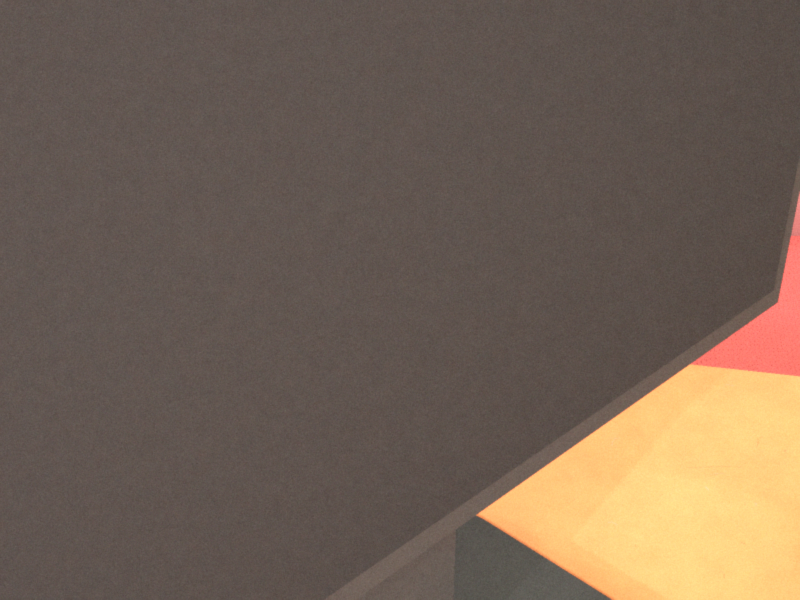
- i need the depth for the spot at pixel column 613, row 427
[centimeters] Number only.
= 65.0
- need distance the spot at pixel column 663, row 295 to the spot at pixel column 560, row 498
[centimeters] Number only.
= 15.9
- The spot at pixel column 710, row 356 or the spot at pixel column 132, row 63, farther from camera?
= spot at pixel column 710, row 356
